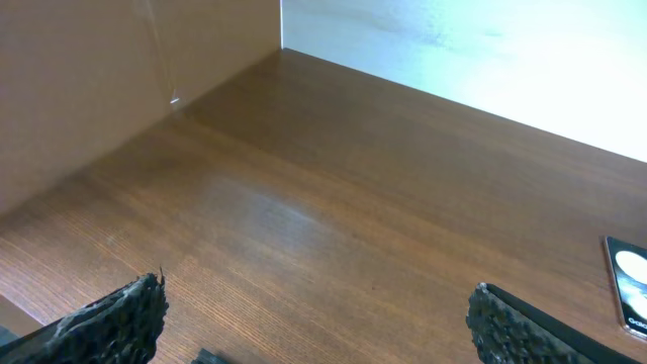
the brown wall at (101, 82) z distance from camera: 0.51 metres.
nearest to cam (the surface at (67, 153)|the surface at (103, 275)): The surface at (103, 275).
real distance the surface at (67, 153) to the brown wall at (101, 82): 0.12 metres.
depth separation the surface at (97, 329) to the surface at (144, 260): 0.35 metres.
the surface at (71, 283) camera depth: 0.39 metres.
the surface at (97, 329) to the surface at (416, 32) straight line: 0.82 metres.
